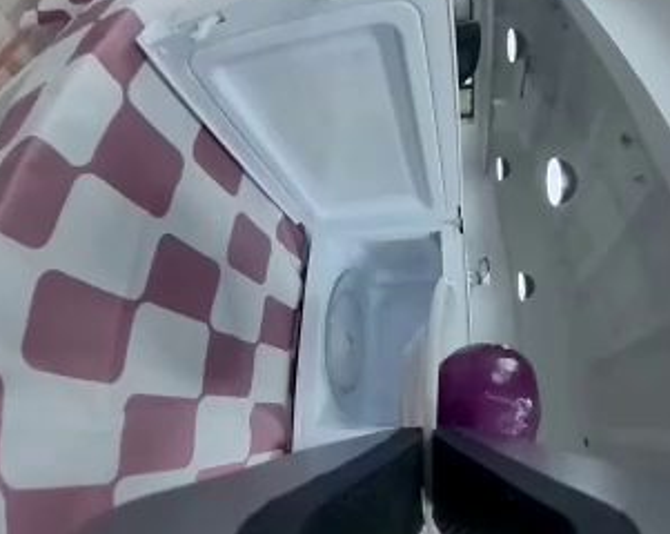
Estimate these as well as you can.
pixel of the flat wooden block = Flat wooden block not visible
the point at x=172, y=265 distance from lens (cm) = 30.1
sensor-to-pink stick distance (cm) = No pink stick in view
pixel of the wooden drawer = No wooden drawer visible
